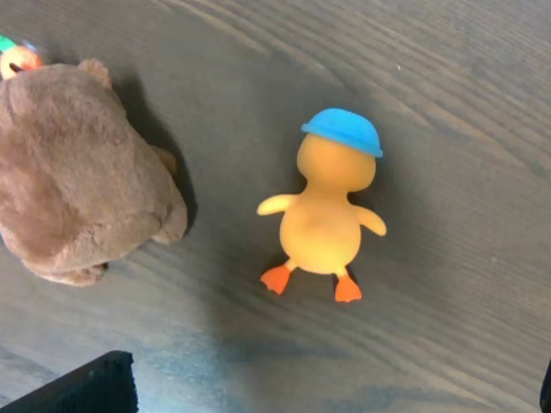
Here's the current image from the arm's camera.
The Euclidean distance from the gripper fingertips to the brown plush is 0.15 meters.
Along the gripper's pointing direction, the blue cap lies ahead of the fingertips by 0.19 meters.
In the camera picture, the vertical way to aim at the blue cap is up.
